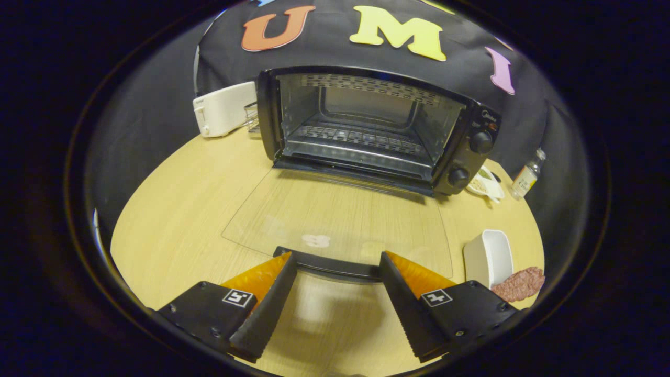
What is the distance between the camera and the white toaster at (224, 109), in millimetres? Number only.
312
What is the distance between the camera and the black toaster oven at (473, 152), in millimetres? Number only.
177
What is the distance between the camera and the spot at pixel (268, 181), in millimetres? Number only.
262
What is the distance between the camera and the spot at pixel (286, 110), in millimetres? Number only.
219
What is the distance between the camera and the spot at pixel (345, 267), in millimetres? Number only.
150
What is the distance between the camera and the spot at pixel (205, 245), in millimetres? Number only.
154
